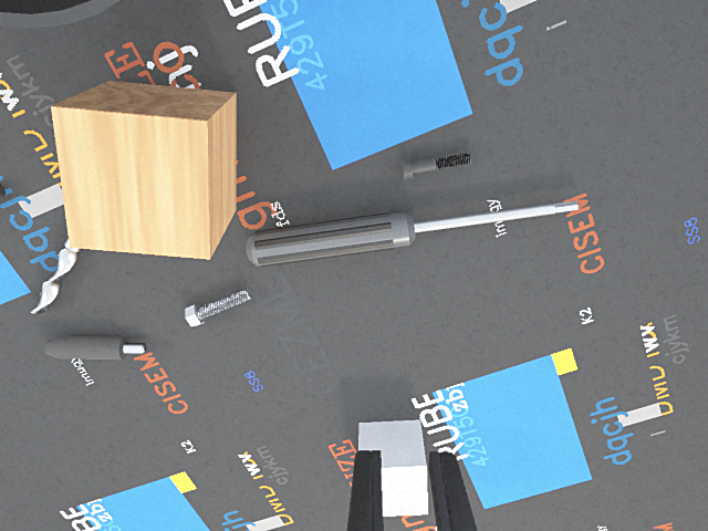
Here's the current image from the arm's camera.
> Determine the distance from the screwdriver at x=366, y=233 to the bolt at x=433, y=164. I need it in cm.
4.1 centimetres
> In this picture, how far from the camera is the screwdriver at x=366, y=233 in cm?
25.9 centimetres
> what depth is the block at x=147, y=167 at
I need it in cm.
20.8 centimetres
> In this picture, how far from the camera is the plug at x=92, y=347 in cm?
29.2 centimetres
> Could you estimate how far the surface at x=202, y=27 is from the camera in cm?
23.6 centimetres
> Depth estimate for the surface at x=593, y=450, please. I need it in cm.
33.2 centimetres
